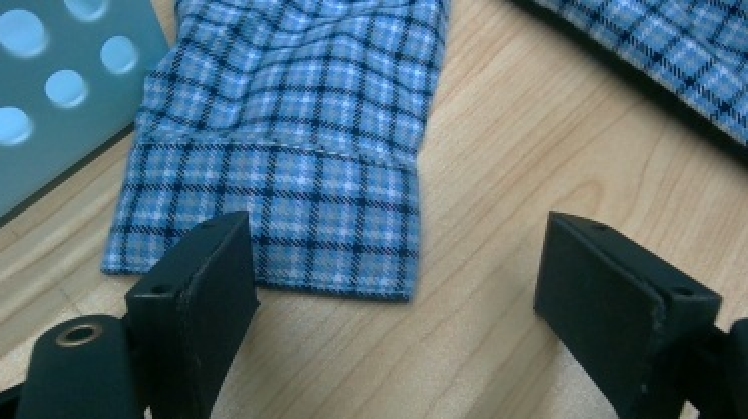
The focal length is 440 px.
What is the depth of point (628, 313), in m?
0.066
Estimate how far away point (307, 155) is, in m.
0.106
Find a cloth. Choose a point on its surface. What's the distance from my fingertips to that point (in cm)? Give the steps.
Where the fingertips would meet: pixel (398, 269), depth ≈ 11.4 cm
Cloth: pixel (281, 115), depth ≈ 11.4 cm
Ahead = object depth - fingertip depth = 11.4 - 11.4 = 0.0 cm
Right of the fingertips ≈ -3.0 cm
Down from the fingertips ≈ -4.0 cm
Total distance = sqrt(ahead^2 + right^2 + down^2) = sqrt(0.0^2 + (-3.0)^2 + (-4.0)^2) = 5.0 cm
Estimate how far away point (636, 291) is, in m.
0.065
